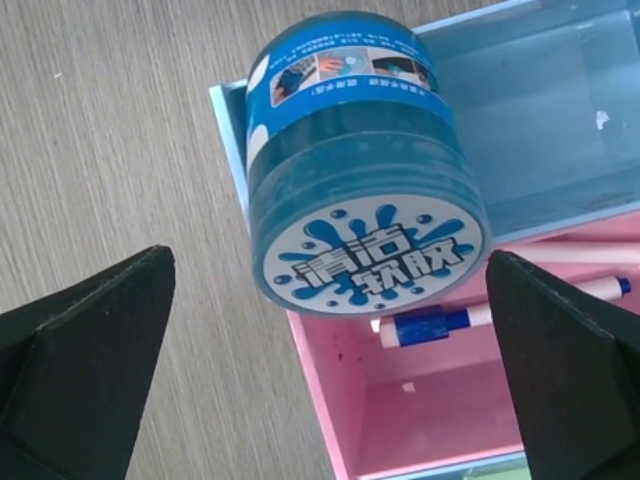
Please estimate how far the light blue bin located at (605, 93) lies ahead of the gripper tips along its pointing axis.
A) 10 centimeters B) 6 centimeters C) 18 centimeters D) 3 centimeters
A
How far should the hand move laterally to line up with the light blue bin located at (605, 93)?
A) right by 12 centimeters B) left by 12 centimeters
A
